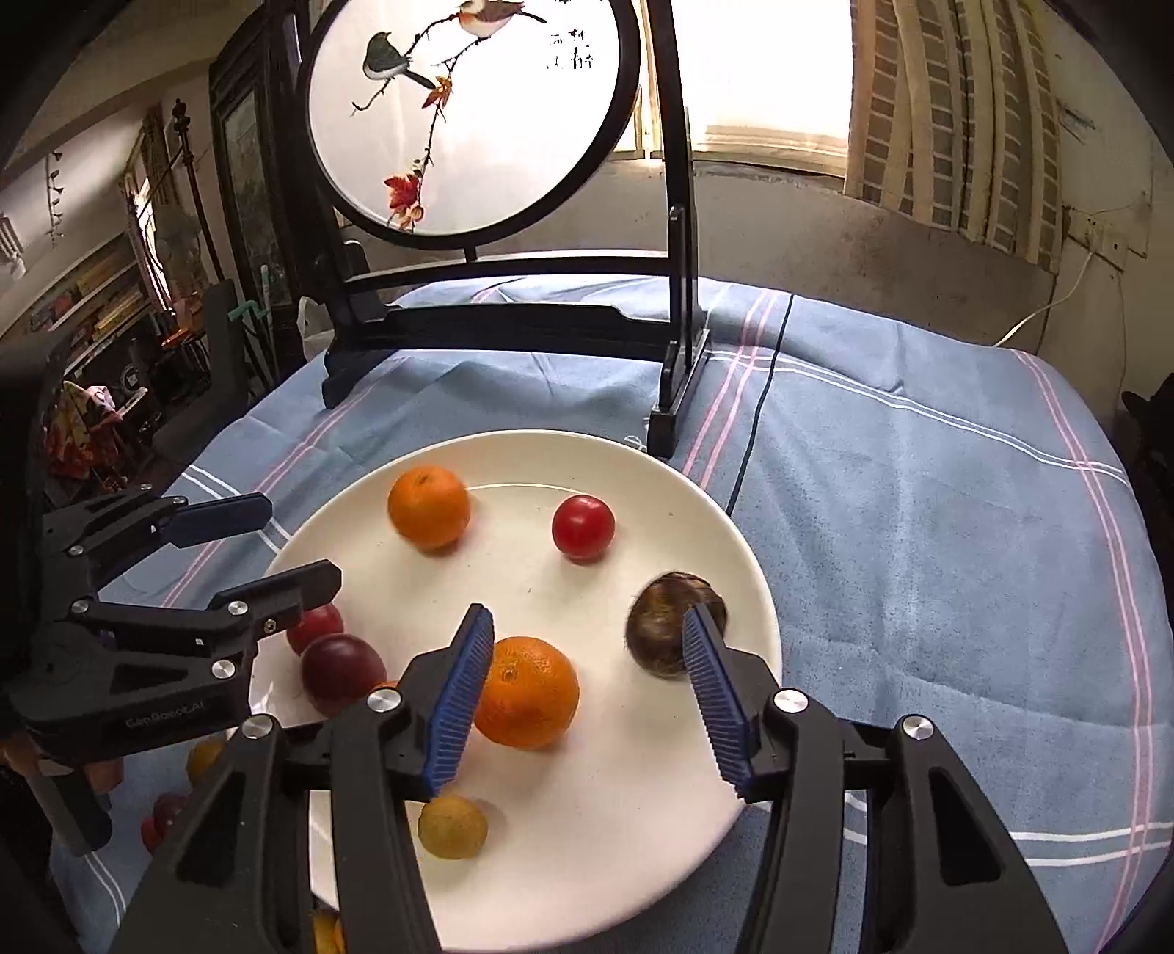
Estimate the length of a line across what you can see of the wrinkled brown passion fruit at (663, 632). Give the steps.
Real size ~ 4.2 cm
Endpoints: (637, 663), (708, 583)
Size in the image = sqrt((708 - 637)**2 + (663 - 583)**2) = 107 px
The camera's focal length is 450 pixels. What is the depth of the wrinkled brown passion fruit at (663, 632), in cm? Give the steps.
Distance = focal length * real size / size in the image = 450 * 4.2 / 107 = 17.7 cm
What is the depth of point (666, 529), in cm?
21.5
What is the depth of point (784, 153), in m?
0.62
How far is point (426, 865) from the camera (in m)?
0.12
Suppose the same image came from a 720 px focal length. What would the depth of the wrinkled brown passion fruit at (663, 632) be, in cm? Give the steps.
Distance = focal length * real size / size in the image = 720 * 4.2 / 107 = 28.3 cm
